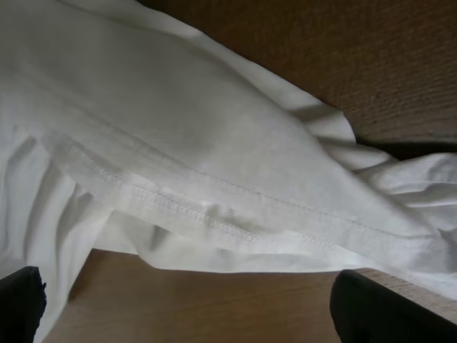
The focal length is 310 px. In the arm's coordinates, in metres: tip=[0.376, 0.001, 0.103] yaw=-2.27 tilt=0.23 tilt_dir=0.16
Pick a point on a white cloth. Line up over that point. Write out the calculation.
White cloth: at (147, 151)
Going straight down, the gripper lands at: (215, 191)
Gap right in the picture ≈ -0.039 m
Gap up in the picture ≈ 0.022 m
Picture right, in the arm's axes = (cos(yaw), sin(yaw)) = (cos(-2.27), sin(-2.27)) = (-0.644, -0.765)
Picture up, in the arm's axes = (-sin(yaw), cos(yaw)) = (0.765, -0.644)
Move = gap right · picture right + gap up · picture up = -0.039 · (-0.644, -0.765) + 0.022 · (0.765, -0.644) = (0.042, 0.016) m
New position = tip + move = (0.376, 0.001) + (0.042, 0.016) = (0.418, 0.017) m
Length of the move = √(0.042² + 0.016²) = 0.045 m
Lined up already (within 0.02 m)? 0.045 ≥ 0.02, so no
